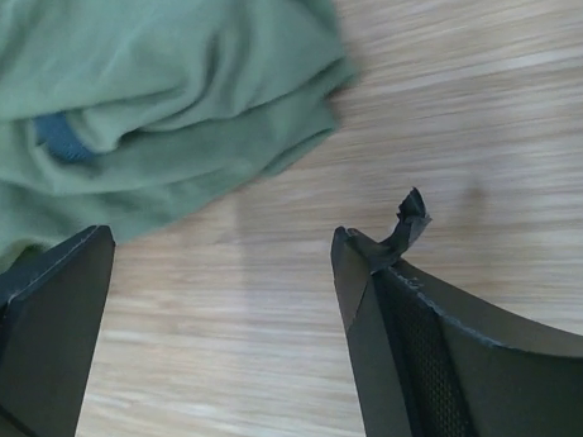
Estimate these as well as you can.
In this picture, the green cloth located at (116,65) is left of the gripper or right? For the green cloth located at (116,65), it's left.
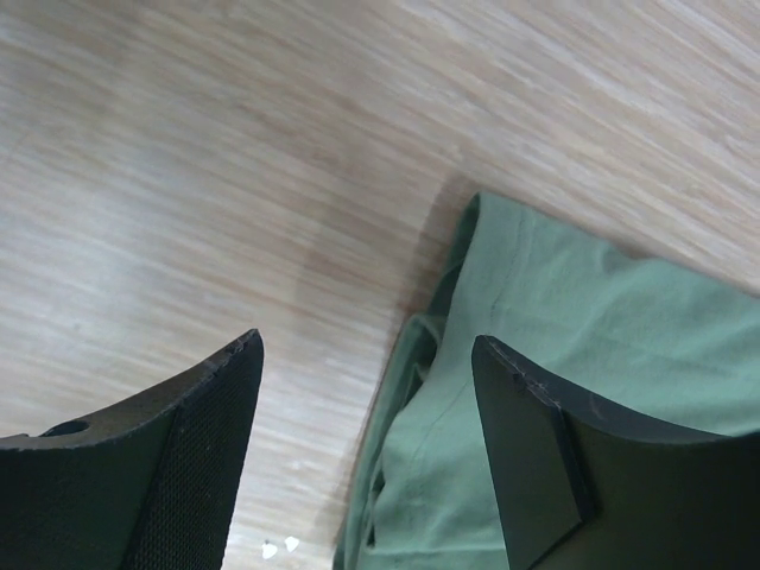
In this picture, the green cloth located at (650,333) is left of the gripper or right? For the green cloth located at (650,333), it's right.
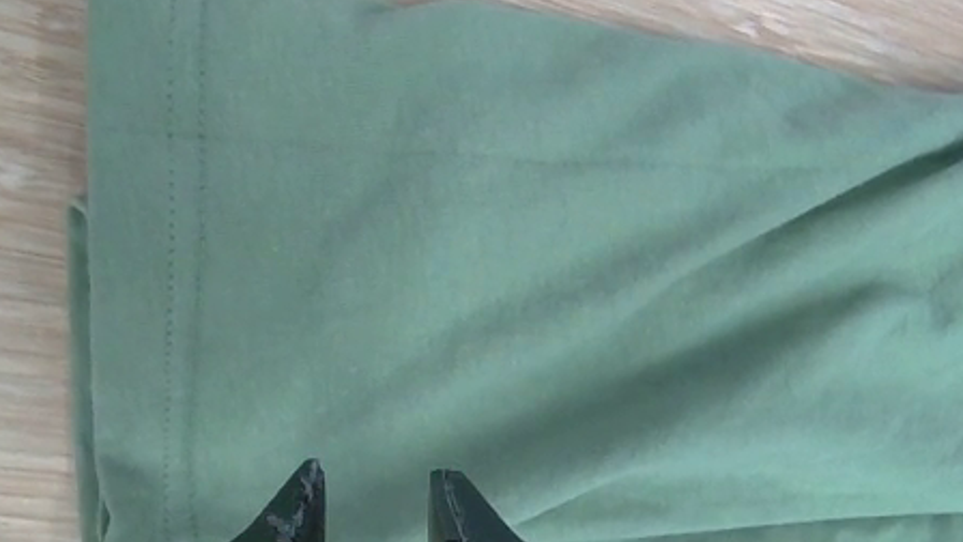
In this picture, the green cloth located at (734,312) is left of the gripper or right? For the green cloth located at (734,312), it's right.
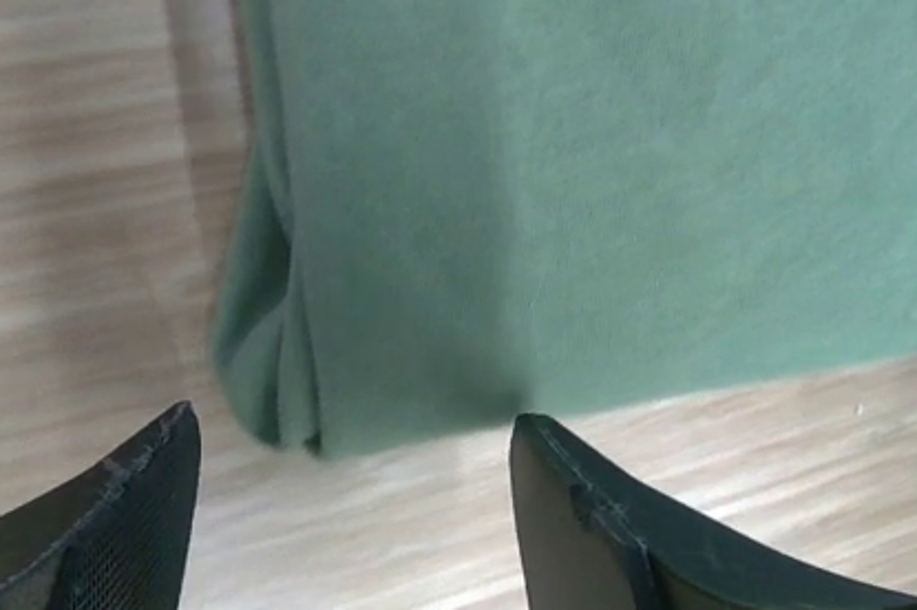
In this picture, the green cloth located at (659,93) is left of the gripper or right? For the green cloth located at (659,93), it's right.
